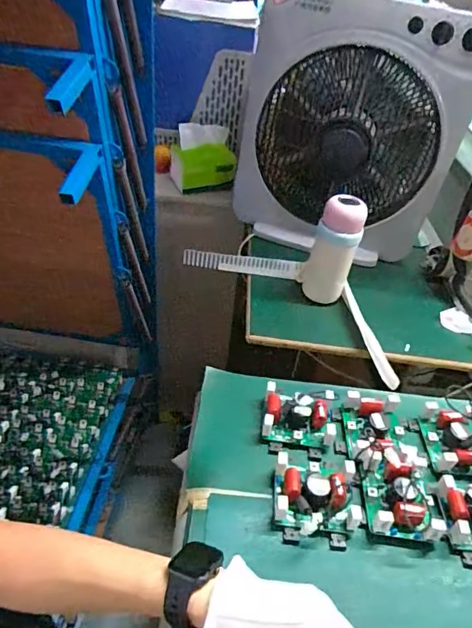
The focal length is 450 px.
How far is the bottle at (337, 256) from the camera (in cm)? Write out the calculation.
Endpoints: (352, 195), (314, 302)
Real size ≈ 18.9 cm
Apparent size = √((352 - 314)² + (302 - 195)²) = 114 px
Depth = focal length × real size / apparent size = 450 × 18.9 / 114 = 74.6 cm
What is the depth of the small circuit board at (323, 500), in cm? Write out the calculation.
Endpoints: (284, 451), (284, 543)
Real size ≈ 9.9 cm
Apparent size = 543 - 451 = 92 px
Depth = focal length × real size / apparent size = 450 × 9.9 / 92 = 48.4 cm
